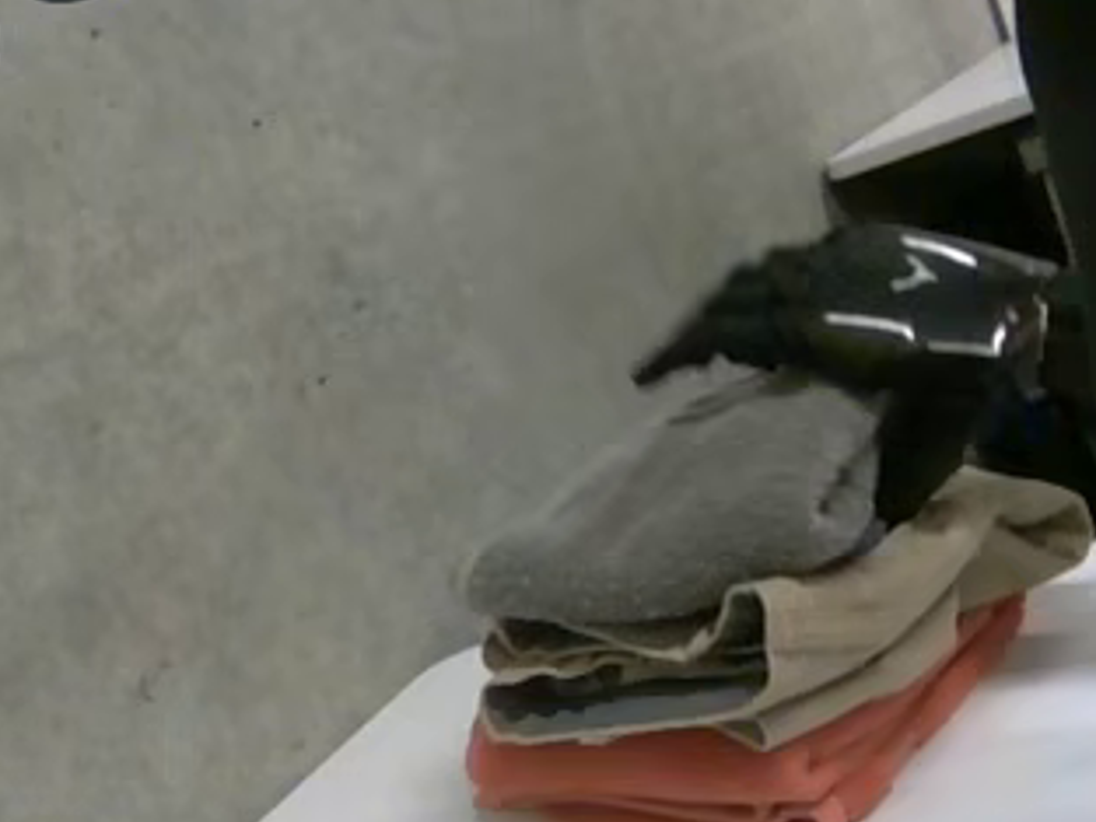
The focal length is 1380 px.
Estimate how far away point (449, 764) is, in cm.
76.0
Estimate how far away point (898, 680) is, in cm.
52.7
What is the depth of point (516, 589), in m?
0.603
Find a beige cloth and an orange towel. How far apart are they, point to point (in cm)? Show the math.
Beige cloth: pixel (796, 648), depth ≈ 49.7 cm
Orange towel: pixel (656, 788), depth ≈ 56.5 cm
Difference across the image ≈ 8.1 cm
Depth difference = 56.5 - 49.7 = 6.8 cm
Distance = √(difference across the image² + depth difference²) = √(8.1² + 6.8²) = 10.6 cm
